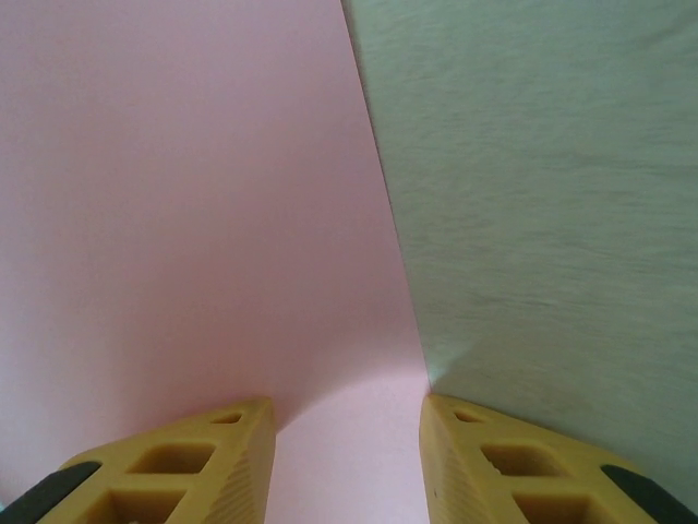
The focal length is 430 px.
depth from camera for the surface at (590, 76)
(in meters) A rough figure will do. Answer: 0.05 meters
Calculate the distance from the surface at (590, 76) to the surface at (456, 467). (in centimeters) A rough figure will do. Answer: 6 centimeters
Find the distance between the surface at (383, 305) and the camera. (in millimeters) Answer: 86 millimeters
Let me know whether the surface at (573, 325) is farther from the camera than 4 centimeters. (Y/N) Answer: Y
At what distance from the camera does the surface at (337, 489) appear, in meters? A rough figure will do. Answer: 0.11 meters
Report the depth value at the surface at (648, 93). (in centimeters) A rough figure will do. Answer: 5 centimeters
